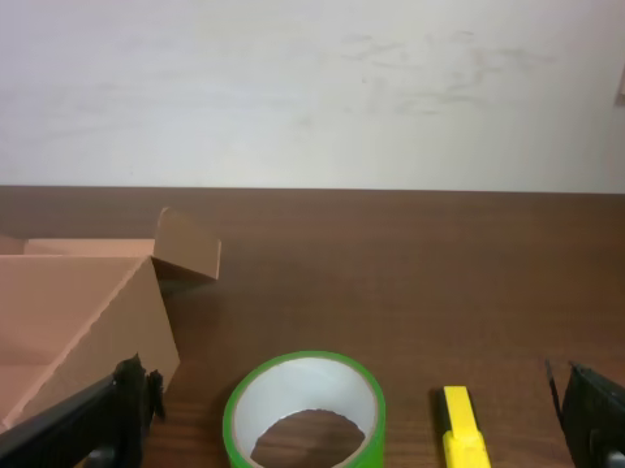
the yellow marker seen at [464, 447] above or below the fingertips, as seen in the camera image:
Below
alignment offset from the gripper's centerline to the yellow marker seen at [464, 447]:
Right by 6.2 cm, down by 14.8 cm
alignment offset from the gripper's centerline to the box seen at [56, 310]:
Left by 21.6 cm, down by 10.2 cm
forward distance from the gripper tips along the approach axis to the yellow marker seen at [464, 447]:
10.2 cm
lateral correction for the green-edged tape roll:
Left
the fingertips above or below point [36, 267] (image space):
Below
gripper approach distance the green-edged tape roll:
13.6 cm
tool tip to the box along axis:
17.5 cm
